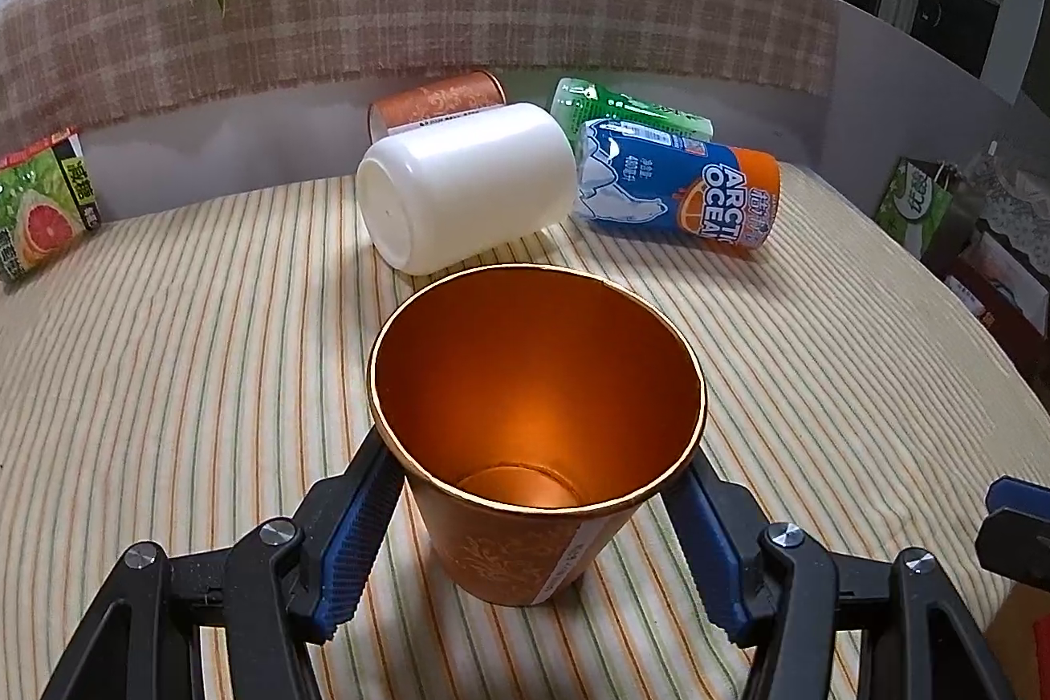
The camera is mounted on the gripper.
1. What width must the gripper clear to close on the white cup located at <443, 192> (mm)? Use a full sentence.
The real width of the white cup located at <443, 192> is roughly 66 mm.
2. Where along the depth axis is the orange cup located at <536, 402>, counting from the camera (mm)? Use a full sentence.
Measured from the camera, the orange cup located at <536, 402> is 150 mm away.
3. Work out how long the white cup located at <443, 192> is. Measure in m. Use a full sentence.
In the real world, the longest dimension of the white cup located at <443, 192> is about 0.111 m.
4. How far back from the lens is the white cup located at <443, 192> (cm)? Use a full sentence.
The depth of the white cup located at <443, 192> is 20.8 cm.
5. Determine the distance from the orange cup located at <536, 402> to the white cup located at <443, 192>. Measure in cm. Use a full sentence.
The direct distance between the orange cup located at <536, 402> and the white cup located at <443, 192> works out to 10.6 cm.
